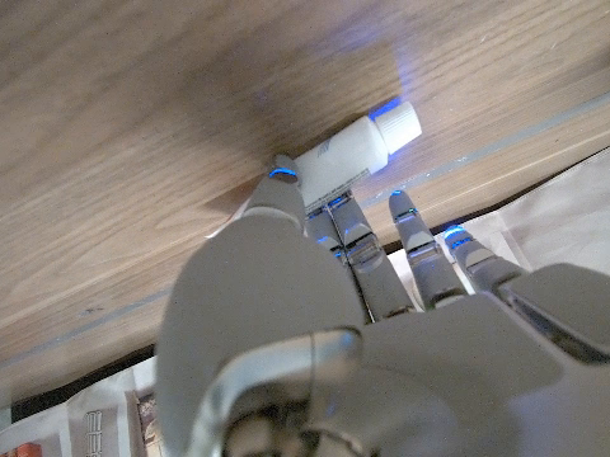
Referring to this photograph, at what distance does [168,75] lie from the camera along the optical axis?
0.312 ft

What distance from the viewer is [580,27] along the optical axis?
0.426 feet

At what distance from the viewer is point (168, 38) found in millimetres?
86

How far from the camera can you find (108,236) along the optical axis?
167 millimetres

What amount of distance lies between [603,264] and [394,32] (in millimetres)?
434

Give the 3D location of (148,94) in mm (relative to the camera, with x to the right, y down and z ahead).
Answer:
(-51, -40, 99)

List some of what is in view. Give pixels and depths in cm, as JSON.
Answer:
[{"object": "toothpaste", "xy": [351, 151], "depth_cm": 13.4}]

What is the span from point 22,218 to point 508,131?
29.5 cm

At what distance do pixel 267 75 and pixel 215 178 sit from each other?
0.061m

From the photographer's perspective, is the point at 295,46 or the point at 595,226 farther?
the point at 595,226

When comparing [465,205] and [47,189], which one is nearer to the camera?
[47,189]

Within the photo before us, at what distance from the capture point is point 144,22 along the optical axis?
81mm

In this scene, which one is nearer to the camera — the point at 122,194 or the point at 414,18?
the point at 414,18

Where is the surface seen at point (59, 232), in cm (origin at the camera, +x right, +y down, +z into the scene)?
(-12.1, 0.3, 15.0)

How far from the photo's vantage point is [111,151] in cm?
11.6

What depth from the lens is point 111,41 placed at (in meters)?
0.083

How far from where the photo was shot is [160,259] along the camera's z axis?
216 mm

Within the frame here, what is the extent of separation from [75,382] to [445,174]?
0.767 meters
